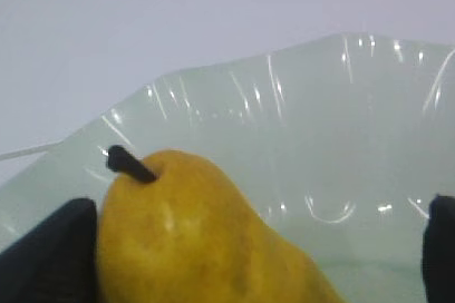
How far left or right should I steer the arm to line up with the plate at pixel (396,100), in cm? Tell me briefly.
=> Best guess: 5.3 centimetres right.
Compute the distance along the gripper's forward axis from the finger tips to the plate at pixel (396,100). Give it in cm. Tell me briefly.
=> Roughly 9.4 centimetres ahead of the tips.
